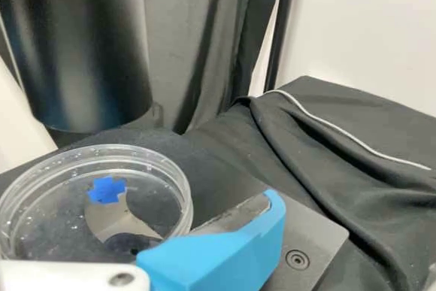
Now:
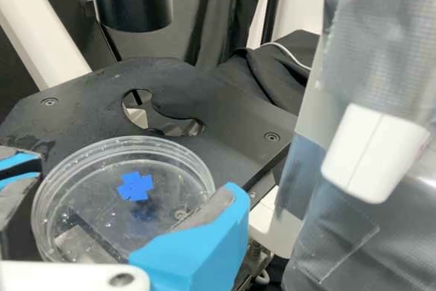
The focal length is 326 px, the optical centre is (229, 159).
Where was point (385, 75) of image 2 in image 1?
out of view
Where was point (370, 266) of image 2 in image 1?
out of view
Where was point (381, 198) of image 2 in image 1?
out of view
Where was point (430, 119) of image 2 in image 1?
out of view
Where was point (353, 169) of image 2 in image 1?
out of view
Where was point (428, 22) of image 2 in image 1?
out of view
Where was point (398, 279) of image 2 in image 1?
out of view
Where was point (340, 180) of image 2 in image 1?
out of view
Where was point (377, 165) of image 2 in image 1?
out of view
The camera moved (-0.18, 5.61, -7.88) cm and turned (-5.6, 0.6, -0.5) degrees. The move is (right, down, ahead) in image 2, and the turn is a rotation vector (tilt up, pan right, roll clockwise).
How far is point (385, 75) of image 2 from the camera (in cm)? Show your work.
Same point in image 1: out of view, so can't triangulate
Depth by eye ≈ 8.2 cm
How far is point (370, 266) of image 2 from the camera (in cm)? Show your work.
Same point in image 1: out of view, so can't triangulate
Depth by eye ≈ 13.2 cm
